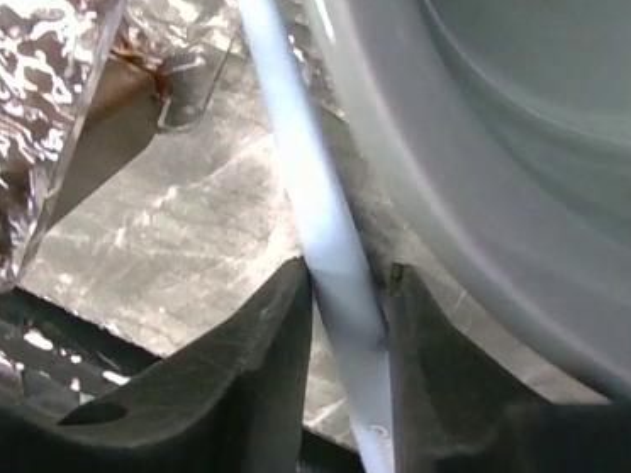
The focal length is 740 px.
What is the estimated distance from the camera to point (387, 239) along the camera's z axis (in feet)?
0.49

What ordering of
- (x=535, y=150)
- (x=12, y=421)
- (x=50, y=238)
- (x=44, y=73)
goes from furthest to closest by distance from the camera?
(x=50, y=238)
(x=535, y=150)
(x=44, y=73)
(x=12, y=421)

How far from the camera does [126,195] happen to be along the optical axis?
156 mm

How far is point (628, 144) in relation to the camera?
126mm

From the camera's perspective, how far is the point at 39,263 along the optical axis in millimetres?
167

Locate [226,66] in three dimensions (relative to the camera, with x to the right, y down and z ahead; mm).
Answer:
(-17, -32, 139)

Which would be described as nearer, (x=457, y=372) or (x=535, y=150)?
(x=457, y=372)

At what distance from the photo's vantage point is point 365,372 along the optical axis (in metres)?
0.15

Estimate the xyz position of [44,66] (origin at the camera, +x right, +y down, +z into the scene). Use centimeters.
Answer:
(-2.7, -1.7, 7.6)

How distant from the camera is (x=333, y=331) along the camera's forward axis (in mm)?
143

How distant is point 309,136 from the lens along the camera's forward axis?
13.2cm

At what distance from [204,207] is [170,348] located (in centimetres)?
3.7

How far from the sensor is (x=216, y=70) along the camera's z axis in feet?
0.46

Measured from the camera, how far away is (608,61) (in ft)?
0.40

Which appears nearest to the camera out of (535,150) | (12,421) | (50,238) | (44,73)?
(12,421)

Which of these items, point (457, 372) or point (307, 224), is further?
point (307, 224)

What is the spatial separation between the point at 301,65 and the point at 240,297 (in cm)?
5.4

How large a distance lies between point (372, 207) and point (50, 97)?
0.261 feet

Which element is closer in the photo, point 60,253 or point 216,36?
point 216,36

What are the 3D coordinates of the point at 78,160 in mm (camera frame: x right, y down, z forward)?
(-35, -11, 111)

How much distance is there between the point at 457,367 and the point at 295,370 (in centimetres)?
3.0

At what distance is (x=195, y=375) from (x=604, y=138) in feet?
0.27
